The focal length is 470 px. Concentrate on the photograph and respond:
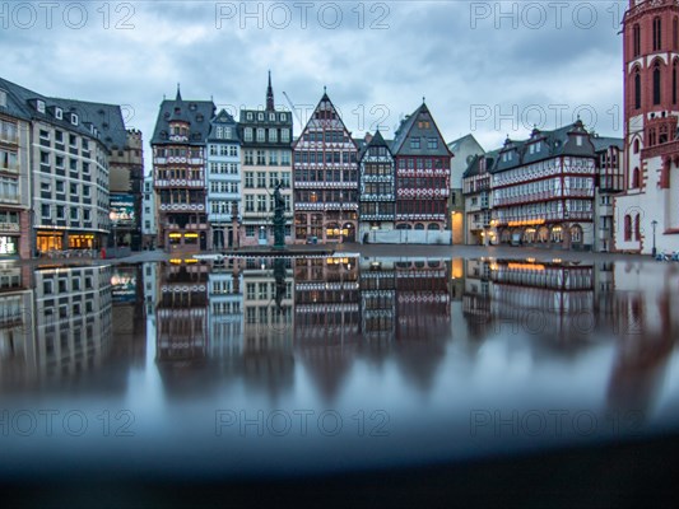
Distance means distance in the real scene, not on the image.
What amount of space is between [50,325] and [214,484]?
20.9 feet

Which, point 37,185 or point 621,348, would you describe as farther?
point 37,185

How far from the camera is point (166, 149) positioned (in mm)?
56806

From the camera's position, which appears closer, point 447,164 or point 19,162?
point 19,162

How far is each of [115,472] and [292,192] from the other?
5654 cm

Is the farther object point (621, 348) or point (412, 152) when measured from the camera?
point (412, 152)

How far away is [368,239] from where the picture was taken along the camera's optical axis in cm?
5828

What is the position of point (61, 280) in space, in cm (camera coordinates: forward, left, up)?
(1689, 1002, -94)

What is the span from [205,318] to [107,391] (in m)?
3.89

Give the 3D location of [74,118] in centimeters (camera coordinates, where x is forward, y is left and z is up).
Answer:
(5169, 2925, 1499)

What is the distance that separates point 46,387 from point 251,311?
15.7 ft

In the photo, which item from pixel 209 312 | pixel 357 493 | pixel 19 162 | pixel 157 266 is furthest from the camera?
pixel 19 162

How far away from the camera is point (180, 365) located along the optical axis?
544 centimetres

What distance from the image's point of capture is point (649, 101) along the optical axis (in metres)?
44.8

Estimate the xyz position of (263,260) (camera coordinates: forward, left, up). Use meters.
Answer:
(26.88, 4.39, -0.32)

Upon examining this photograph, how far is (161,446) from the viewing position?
3629 mm

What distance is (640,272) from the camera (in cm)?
1964

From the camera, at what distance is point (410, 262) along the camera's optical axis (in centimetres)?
2437

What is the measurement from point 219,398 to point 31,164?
50.0 m

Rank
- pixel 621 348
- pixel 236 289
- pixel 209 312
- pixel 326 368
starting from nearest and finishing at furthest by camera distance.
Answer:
pixel 326 368 → pixel 621 348 → pixel 209 312 → pixel 236 289

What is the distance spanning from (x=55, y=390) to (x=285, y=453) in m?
2.69

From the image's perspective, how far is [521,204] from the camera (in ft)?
203

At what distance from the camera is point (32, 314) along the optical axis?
912 cm
